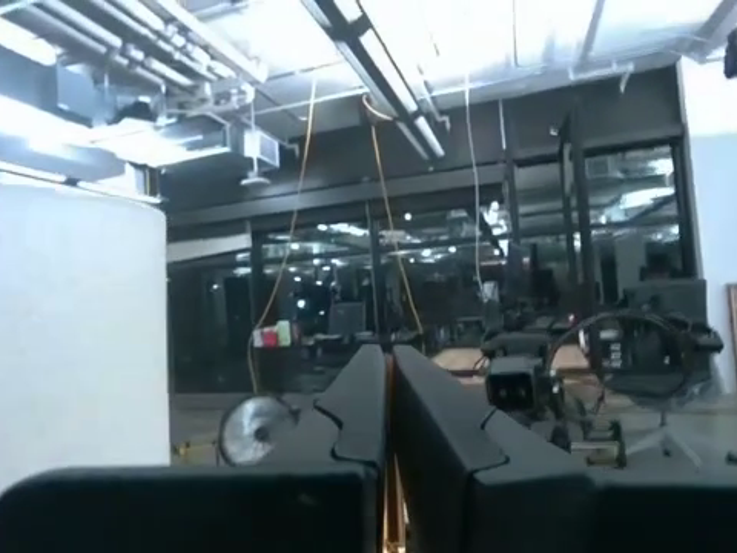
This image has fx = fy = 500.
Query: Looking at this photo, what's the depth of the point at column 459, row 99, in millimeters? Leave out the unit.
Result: 3850
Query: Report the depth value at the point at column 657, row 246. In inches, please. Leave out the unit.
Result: 140.4
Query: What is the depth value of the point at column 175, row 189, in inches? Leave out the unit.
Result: 174.2
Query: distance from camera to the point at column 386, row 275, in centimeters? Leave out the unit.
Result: 390.9
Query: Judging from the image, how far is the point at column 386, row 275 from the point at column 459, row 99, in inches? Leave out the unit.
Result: 57.9
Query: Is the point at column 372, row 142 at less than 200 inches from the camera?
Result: Yes.
